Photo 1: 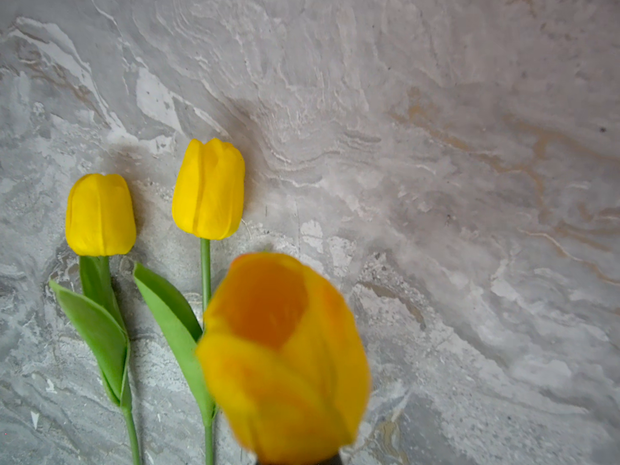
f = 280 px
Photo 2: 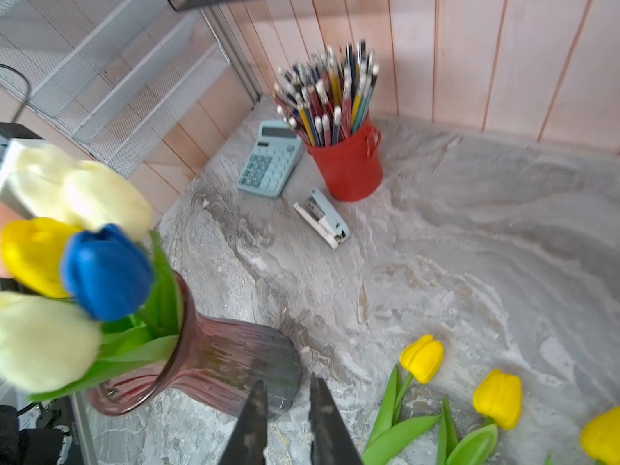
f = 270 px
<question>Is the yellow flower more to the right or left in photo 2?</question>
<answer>right</answer>
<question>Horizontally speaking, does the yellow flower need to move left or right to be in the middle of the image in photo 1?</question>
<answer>right</answer>
